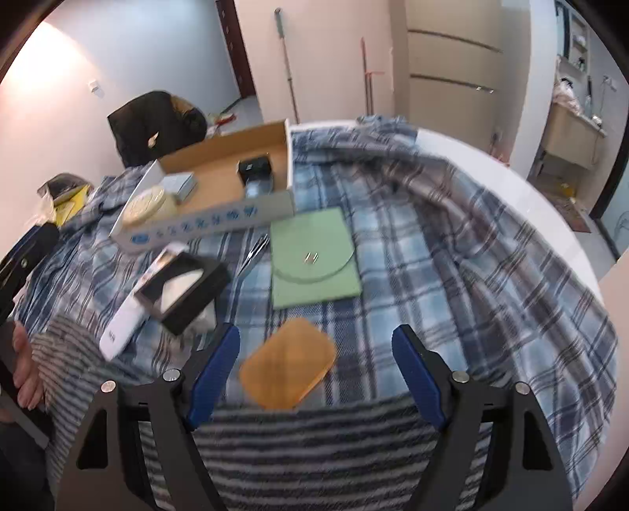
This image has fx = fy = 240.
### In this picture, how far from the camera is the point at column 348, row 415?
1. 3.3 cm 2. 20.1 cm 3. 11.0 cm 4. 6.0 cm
3

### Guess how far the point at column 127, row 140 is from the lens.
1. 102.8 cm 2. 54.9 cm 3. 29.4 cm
1

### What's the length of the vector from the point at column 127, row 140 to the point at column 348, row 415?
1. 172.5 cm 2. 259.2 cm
1

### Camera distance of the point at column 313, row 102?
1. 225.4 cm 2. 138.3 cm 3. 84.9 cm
2

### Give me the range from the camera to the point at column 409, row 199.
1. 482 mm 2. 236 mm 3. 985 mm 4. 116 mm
2

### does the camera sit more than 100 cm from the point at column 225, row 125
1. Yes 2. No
1

